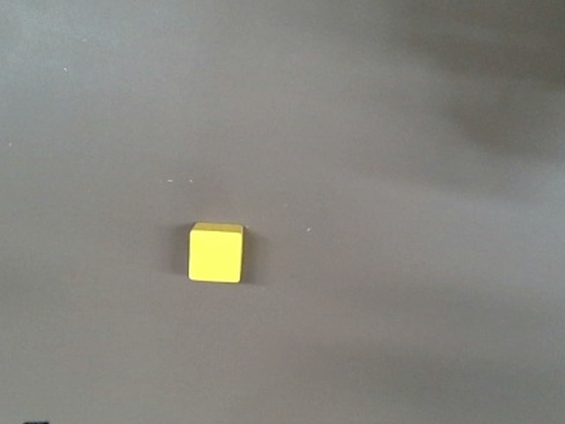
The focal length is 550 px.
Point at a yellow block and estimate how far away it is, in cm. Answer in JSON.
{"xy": [215, 246], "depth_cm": 52.1}
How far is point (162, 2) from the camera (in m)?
0.525
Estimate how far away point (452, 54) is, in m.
0.531
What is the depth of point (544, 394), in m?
0.597
